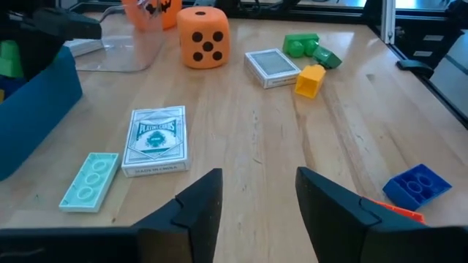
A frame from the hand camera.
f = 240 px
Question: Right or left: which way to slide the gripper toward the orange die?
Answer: Left.

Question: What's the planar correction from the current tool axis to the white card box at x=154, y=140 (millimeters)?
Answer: Left by 100 mm, then down by 41 mm.

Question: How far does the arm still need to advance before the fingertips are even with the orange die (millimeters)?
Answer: 303 mm.

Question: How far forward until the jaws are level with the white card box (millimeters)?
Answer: 146 mm.

